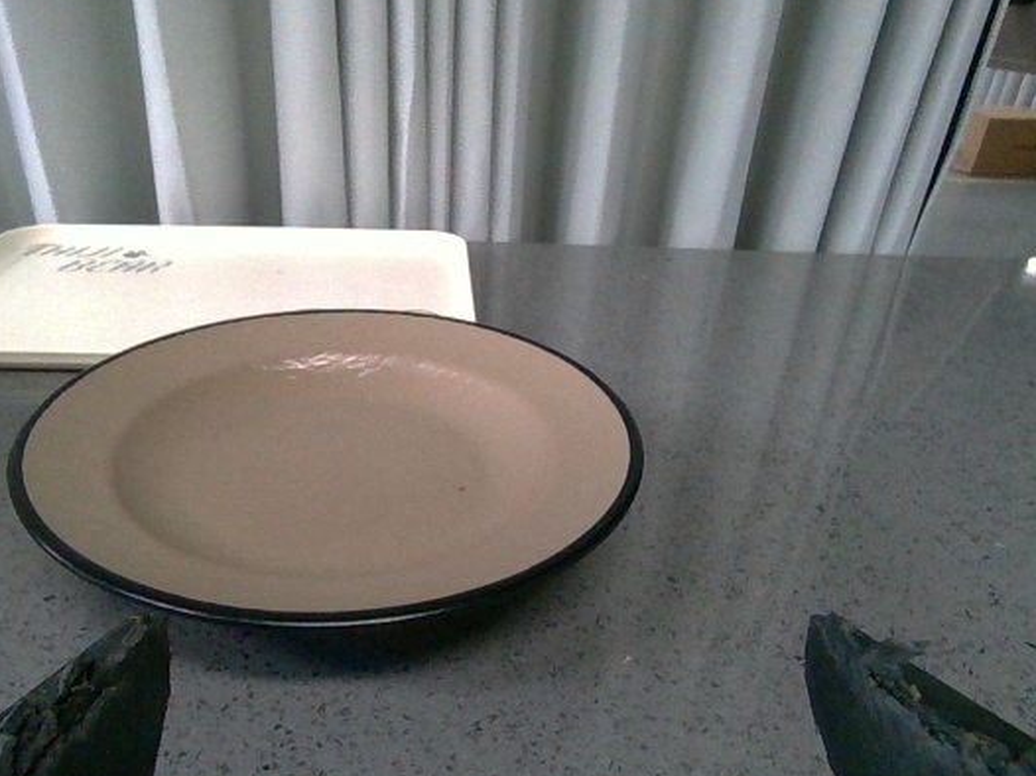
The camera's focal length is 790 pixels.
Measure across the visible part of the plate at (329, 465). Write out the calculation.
Real size ≈ 21.1 cm
Edge pixels: (8, 468), (641, 468)
Size in the image = 641 - 8 = 633 px
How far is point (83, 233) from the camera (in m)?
0.69
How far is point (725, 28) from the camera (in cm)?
60.5
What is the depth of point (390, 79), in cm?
63.2
